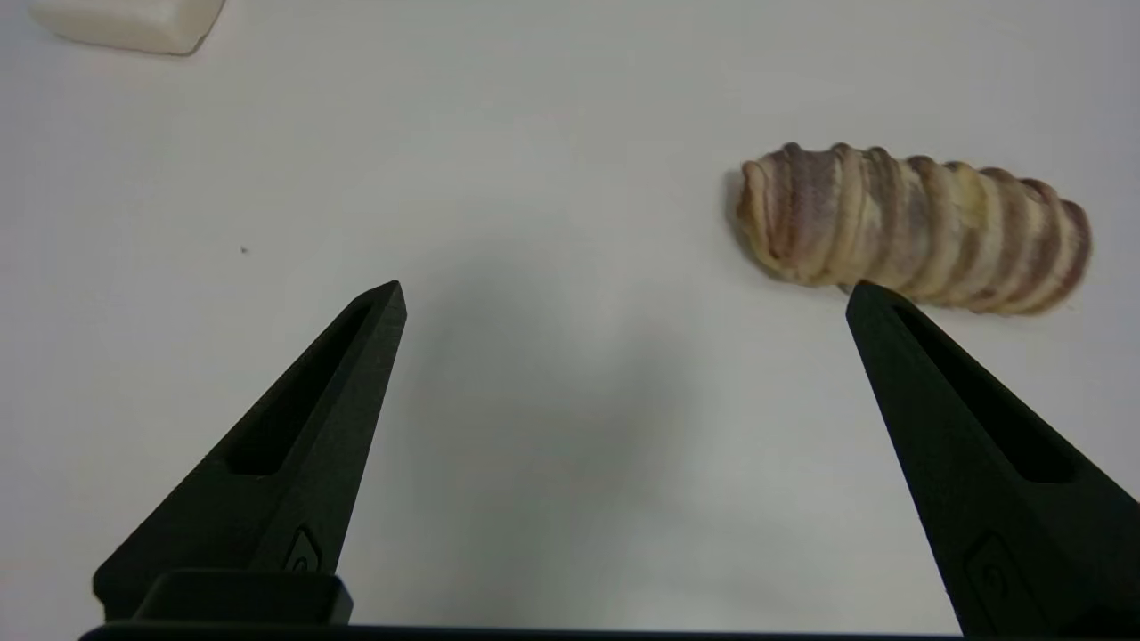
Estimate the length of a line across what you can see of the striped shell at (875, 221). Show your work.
True size ≈ 14.7 cm
Edges: (740, 200), (1090, 255)
Size in the image = √((1090 - 740)² + (255 - 200)²) = 354 px
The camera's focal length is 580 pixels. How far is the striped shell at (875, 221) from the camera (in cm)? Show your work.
Depth = focal length × true size / size in the image = 580 × 14.7 / 354 = 24.1 cm
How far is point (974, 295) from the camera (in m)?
0.25
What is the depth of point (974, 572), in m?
0.08
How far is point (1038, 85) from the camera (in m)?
0.32
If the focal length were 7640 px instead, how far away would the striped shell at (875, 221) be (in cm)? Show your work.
Depth = focal length × true size / size in the image = 7640 × 14.7 / 354 = 317.3 cm
